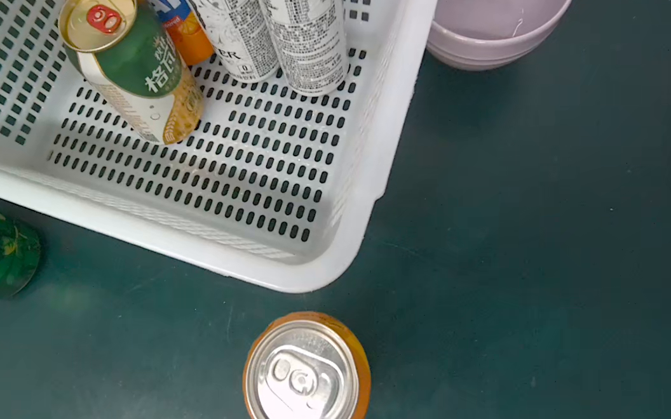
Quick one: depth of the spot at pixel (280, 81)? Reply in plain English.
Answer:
Relative to the camera, the spot at pixel (280, 81) sits at a depth of 39 centimeters.
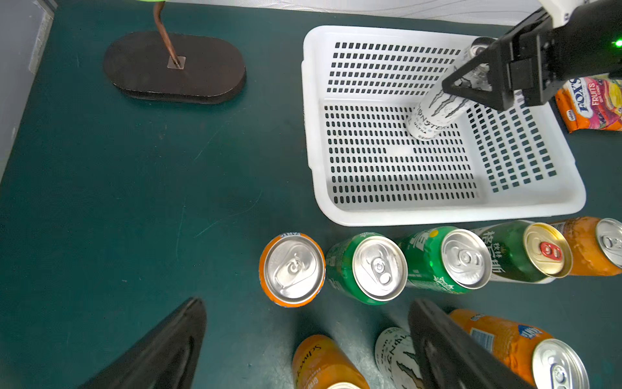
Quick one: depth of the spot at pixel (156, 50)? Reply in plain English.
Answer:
Relative to the camera, the spot at pixel (156, 50) sits at a depth of 36 centimeters.
